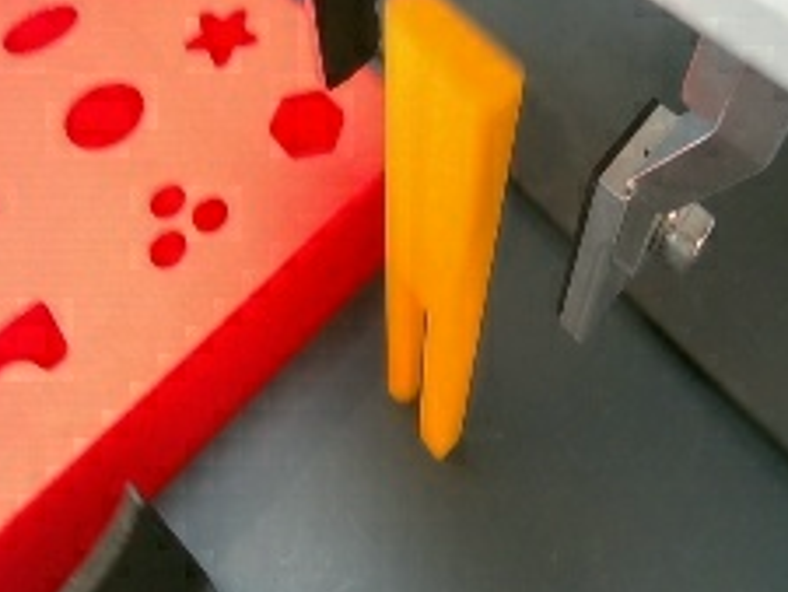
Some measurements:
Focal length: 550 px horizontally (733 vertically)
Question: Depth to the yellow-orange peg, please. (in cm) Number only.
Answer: 12.5

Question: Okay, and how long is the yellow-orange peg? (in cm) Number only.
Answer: 14.5

